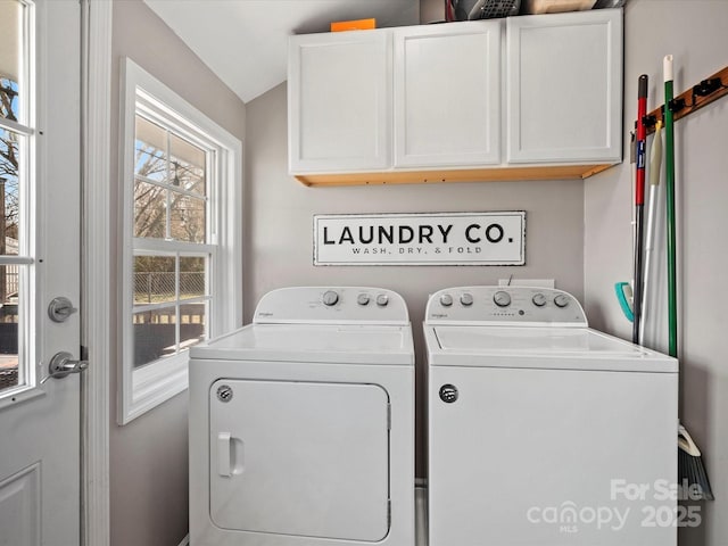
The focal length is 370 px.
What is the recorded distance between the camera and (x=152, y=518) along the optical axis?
1.51 metres

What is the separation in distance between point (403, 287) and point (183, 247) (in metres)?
1.18

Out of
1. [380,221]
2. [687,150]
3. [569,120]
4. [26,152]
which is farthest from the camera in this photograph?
[380,221]

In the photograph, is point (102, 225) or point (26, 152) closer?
point (26, 152)

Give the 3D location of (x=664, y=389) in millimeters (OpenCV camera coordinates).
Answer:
(871, 338, 1075)

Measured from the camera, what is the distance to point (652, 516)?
109cm

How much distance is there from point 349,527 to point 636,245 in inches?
55.2

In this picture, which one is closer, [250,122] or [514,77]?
[514,77]

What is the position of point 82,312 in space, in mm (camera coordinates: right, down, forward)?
(-891, 124, 1175)

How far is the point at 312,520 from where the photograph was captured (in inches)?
48.4

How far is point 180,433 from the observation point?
169cm

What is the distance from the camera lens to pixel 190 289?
1.93m

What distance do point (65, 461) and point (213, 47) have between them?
5.79 ft

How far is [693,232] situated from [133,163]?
1.92 meters

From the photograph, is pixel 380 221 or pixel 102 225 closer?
pixel 102 225

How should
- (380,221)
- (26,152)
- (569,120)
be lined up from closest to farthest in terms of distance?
(26,152) < (569,120) < (380,221)

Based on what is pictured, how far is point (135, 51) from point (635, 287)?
6.65ft

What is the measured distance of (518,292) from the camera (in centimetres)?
183

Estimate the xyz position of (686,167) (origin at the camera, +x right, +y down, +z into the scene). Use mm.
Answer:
(1055, -344, 1215)

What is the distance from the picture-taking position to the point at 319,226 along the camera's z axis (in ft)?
7.23

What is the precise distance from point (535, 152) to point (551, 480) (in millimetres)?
1301

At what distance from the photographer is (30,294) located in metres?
1.03

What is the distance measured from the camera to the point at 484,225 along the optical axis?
2072 mm
